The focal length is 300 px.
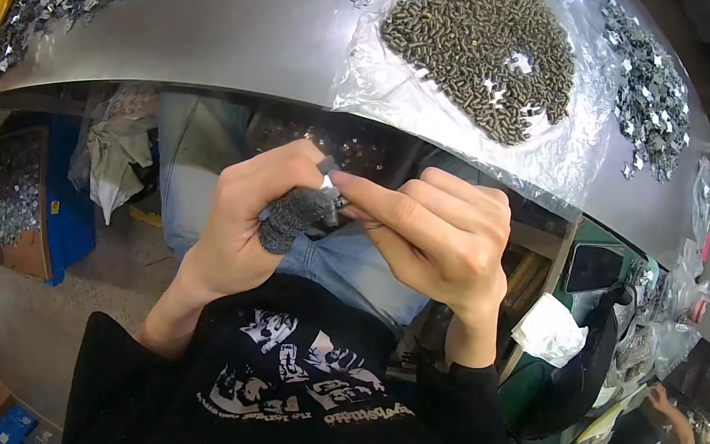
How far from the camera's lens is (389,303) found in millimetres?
480

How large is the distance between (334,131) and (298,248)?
2.086 ft

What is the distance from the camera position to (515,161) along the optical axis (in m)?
0.290

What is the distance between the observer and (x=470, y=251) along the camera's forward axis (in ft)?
0.484

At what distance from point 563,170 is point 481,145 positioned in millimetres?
132

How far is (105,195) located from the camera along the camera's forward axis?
47.7 centimetres

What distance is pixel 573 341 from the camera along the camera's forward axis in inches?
13.33

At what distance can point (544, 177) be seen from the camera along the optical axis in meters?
0.300

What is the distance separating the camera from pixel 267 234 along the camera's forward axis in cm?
16.9

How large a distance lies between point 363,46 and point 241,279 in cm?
23.1

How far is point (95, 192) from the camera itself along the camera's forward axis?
18.12 inches

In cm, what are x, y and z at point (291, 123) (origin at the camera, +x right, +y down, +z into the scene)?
(-20.8, -33.2, 94.8)

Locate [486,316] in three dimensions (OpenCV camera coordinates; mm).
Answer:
(113, 78, 228)

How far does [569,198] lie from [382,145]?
2.526ft

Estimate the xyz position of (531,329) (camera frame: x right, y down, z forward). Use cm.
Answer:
(25.2, 14.7, 35.1)

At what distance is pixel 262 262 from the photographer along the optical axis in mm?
179

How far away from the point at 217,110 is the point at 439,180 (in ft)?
1.252
